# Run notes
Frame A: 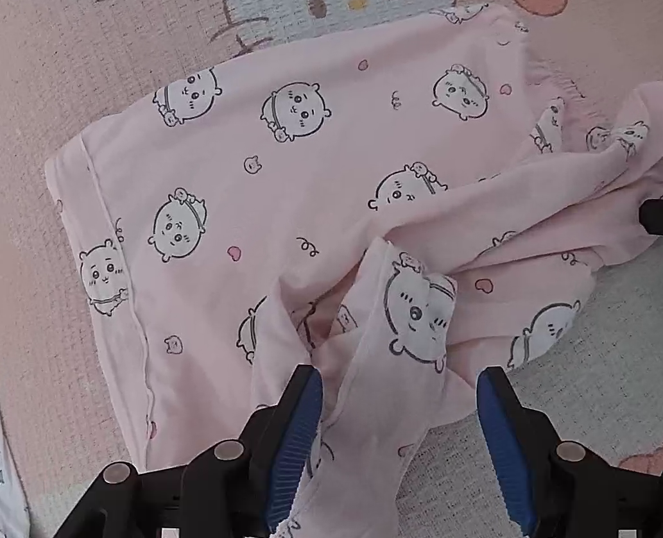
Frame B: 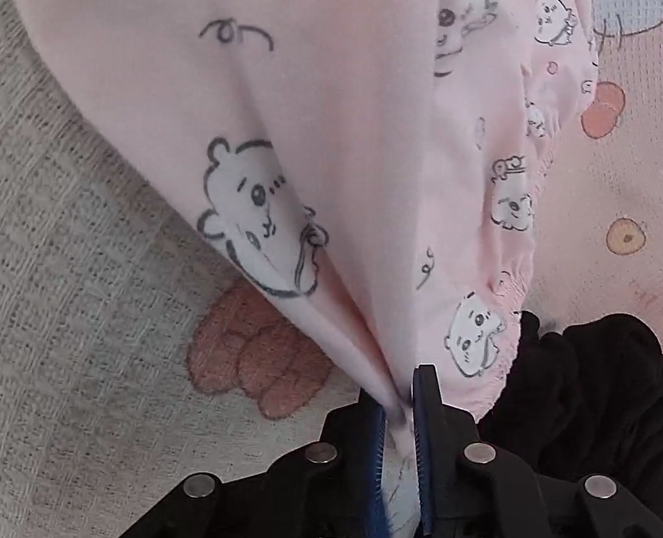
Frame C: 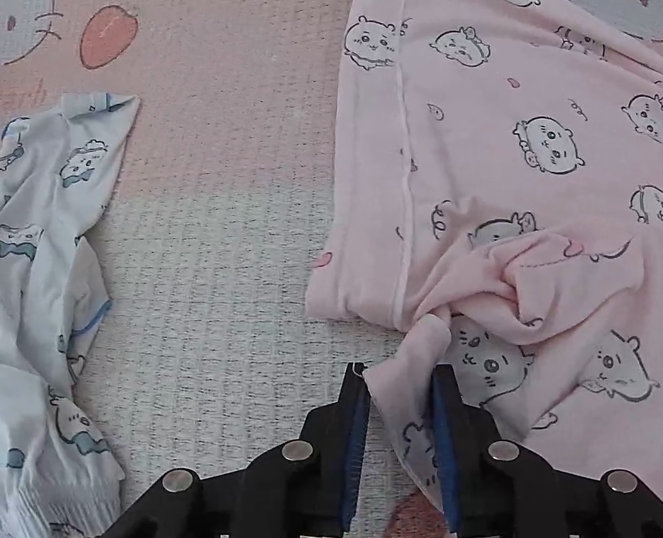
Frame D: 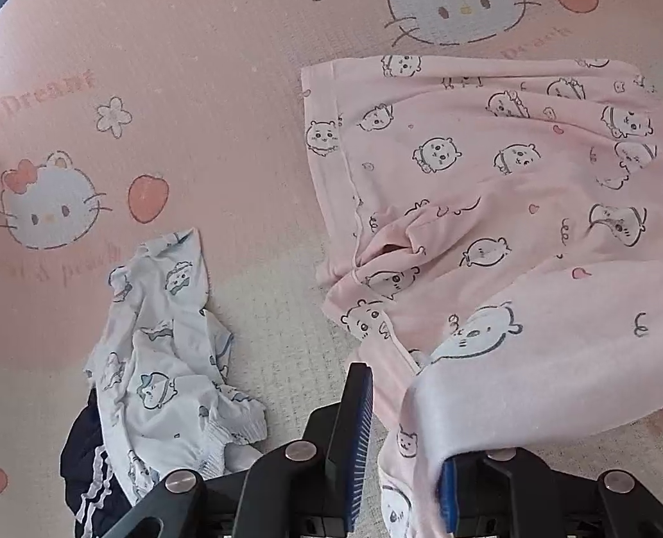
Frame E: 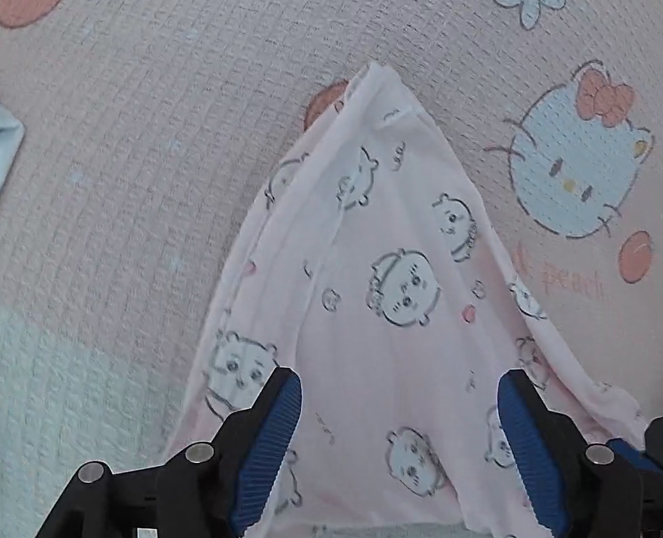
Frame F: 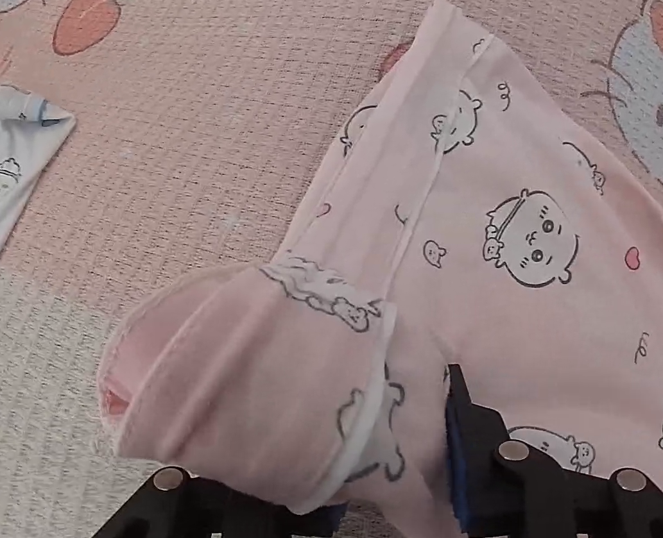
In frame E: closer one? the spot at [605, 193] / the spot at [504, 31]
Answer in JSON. {"result": "spot at [504, 31]"}
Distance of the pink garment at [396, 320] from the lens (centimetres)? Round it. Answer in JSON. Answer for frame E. {"result_cm": 20}
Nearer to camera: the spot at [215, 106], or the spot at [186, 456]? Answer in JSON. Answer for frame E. {"result": "spot at [186, 456]"}
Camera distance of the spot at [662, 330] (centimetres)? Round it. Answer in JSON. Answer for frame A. {"result_cm": 16}
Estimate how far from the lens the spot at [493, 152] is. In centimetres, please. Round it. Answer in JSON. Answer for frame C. {"result_cm": 16}
